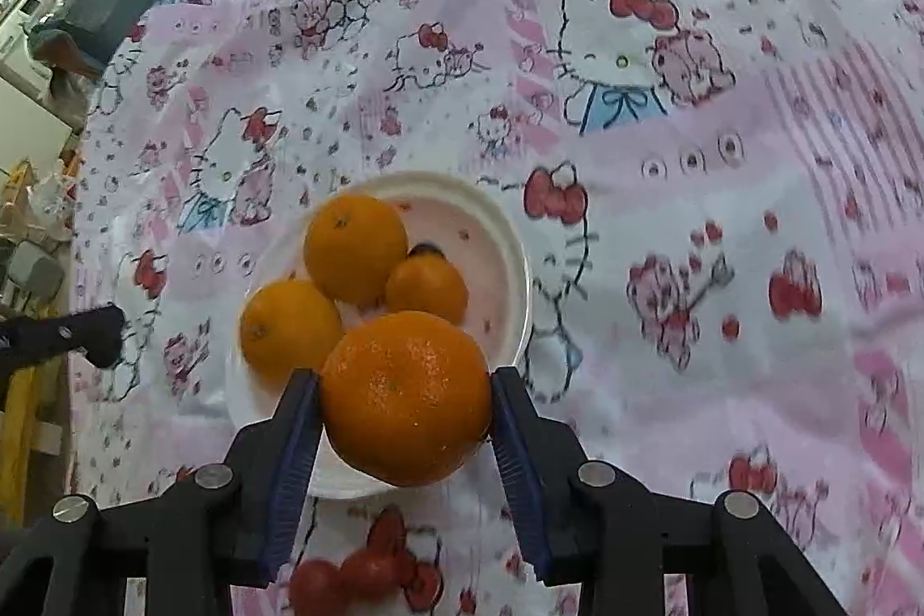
**Depth estimate for the white bowl near (x=445, y=212), please. Roughly is fine. Say it as you would aloud.**
twenty-nine centimetres

**Confirm or deny: the large orange near (x=404, y=384) is wider than 2.5 centimetres. True or false?**
true

